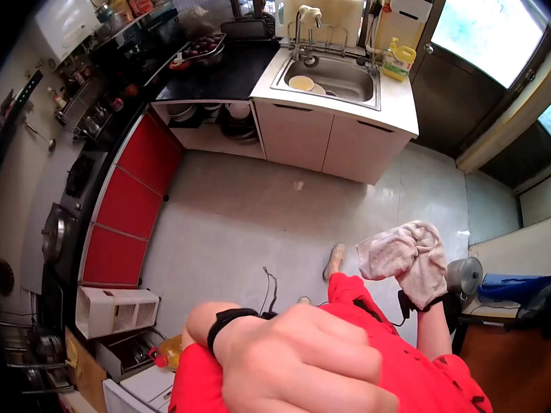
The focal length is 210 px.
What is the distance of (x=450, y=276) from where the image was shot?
104.2cm

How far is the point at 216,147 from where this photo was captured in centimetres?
148.8

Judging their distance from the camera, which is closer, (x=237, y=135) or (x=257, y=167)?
(x=237, y=135)

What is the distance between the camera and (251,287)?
54.67 inches

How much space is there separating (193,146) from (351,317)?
59.93 inches

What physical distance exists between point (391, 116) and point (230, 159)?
1155mm

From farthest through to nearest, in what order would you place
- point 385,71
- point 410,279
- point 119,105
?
1. point 119,105
2. point 385,71
3. point 410,279

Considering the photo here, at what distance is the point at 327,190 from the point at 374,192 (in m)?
0.367

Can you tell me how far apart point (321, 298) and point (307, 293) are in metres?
0.107

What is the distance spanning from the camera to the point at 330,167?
4.404ft

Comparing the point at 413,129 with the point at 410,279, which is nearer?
the point at 410,279

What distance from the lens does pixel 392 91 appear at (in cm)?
85.2

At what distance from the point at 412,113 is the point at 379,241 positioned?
744 millimetres

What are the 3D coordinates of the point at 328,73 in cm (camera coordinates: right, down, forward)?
(28.2, -75.1, 99.5)

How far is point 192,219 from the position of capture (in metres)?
1.604

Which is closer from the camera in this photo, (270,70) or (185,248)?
(270,70)

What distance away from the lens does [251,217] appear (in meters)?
1.560

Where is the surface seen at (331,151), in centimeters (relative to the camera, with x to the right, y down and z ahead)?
(32.2, -32.4, 118.1)

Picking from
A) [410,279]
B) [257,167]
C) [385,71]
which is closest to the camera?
[410,279]

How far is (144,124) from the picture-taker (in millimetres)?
1089

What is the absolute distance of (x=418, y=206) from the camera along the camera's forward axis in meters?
1.431

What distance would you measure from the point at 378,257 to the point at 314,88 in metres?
0.938

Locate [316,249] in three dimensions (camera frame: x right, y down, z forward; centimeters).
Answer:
(27.5, 29.3, 141.1)
